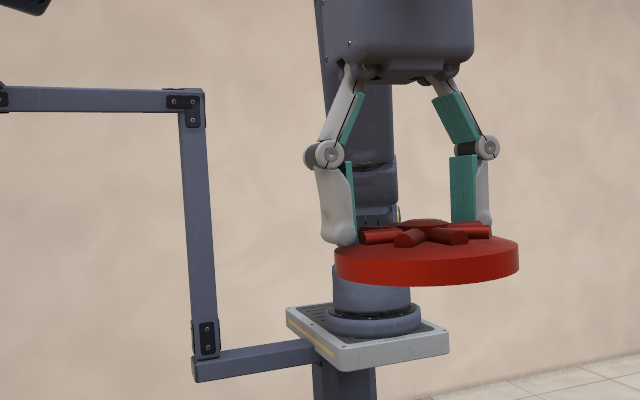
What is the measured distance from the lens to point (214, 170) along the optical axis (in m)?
2.64

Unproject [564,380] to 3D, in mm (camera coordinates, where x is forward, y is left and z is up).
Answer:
(3146, -1365, -1008)

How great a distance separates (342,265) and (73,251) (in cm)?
242.8

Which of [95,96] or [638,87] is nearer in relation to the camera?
[95,96]

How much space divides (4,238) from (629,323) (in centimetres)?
347.5

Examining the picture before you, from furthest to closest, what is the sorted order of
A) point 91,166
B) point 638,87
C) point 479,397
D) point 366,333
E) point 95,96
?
1. point 638,87
2. point 479,397
3. point 91,166
4. point 366,333
5. point 95,96

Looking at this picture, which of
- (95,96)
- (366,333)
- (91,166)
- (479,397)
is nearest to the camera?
(95,96)

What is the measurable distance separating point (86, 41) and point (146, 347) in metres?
1.38

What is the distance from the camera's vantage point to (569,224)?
3.32 m

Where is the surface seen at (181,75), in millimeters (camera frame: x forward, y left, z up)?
(2587, 636, 572)

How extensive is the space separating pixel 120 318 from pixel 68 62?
44.98 inches

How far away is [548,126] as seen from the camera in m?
3.26

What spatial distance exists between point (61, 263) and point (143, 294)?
371 mm

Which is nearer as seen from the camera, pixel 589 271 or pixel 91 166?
pixel 91 166

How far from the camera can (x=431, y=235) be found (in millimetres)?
284

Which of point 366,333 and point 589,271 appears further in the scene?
point 589,271

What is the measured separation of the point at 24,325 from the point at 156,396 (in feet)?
2.13

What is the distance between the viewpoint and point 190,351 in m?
2.62

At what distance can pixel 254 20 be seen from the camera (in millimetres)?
2694

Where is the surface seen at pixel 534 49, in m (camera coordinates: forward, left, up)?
(3.223, -1.227, 0.861)

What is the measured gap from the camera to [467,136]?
1.053 feet

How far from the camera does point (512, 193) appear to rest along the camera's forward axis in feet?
10.46

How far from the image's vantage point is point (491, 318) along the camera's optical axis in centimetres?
315.2
